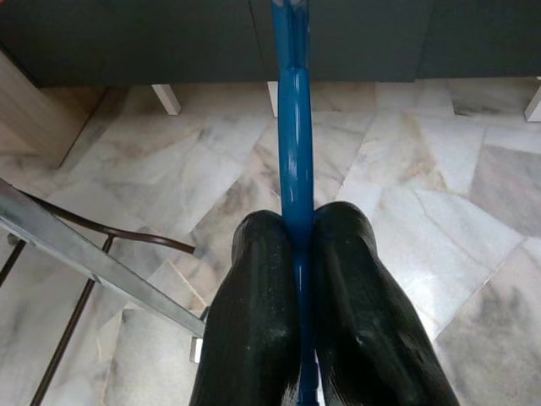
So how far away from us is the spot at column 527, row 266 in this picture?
77.2 centimeters or so.
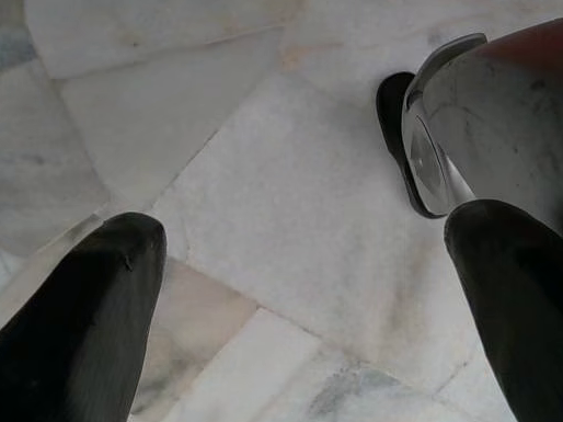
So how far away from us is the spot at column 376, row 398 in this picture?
68.7 centimeters or so.
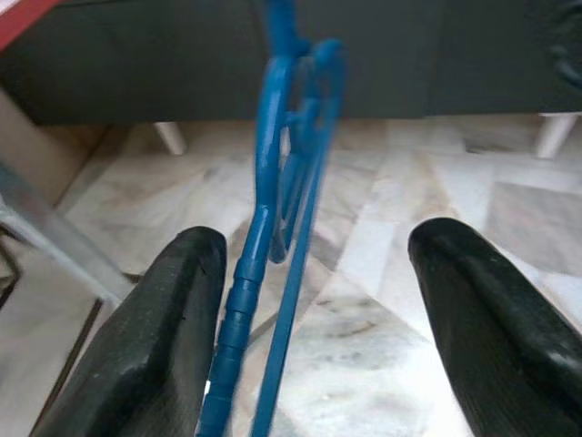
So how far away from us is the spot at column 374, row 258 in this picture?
92.2 centimeters or so.
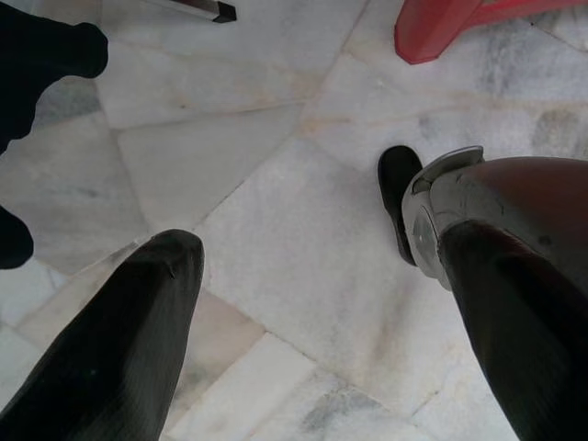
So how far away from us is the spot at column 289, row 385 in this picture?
67.1 centimeters or so.
